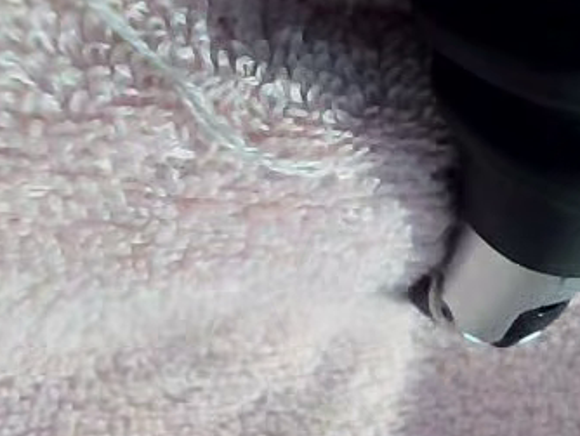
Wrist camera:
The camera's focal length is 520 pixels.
Of pixel 219,80 and pixel 499,428, the one sitting further away is pixel 499,428.
Of pixel 488,231 and pixel 511,435, the one sitting further away is pixel 511,435.
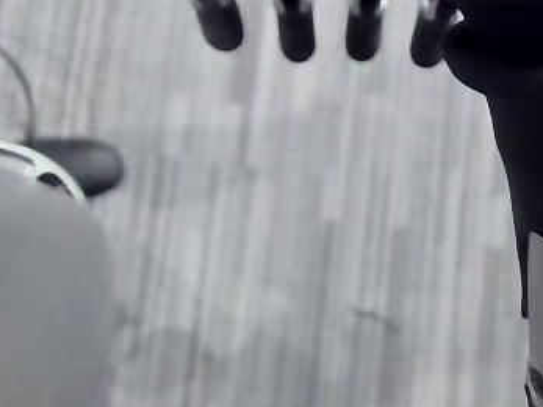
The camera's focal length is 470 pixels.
Of pixel 381,262 and pixel 104,16, the one sitting further away is pixel 381,262.
